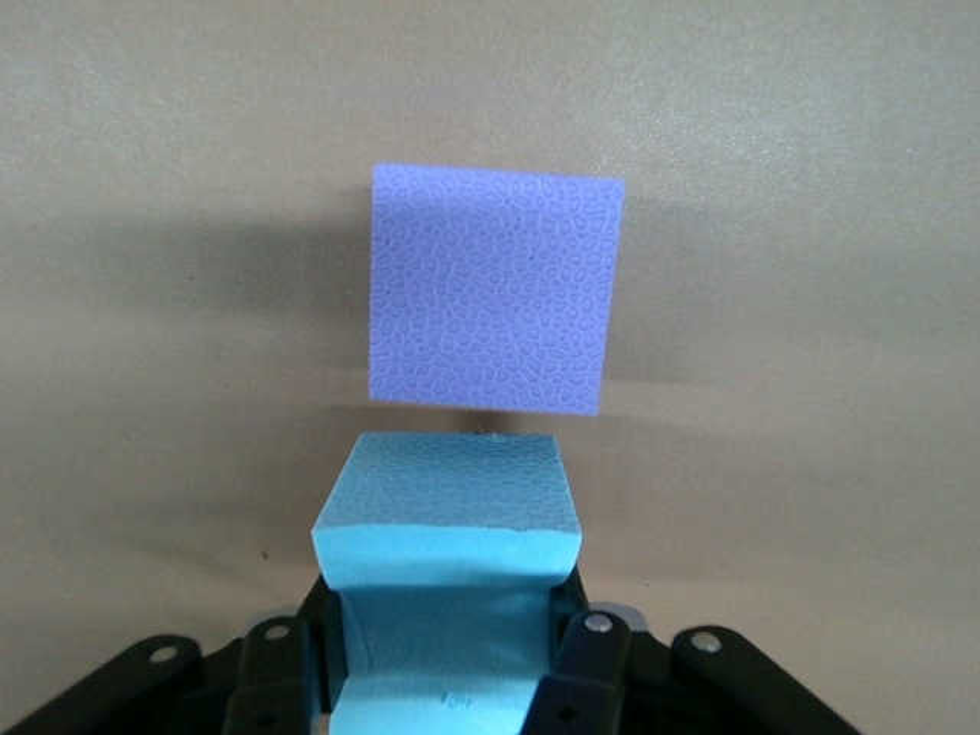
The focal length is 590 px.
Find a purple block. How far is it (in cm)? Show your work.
Pixel: (495, 288)
Edges: (371, 281), (611, 298)
Apparent size = √((611 − 371)² + (298 − 281)²) = 241 px
Physical size ≈ 5.5 cm
Distance = focal length × physical size ÷ apparent size = 590 × 5.5 ÷ 241 = 13.5 cm
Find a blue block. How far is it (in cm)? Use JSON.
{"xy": [444, 529], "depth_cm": 12.9}
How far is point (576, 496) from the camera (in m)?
0.223
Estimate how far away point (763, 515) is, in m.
0.223
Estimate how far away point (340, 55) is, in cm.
18.5
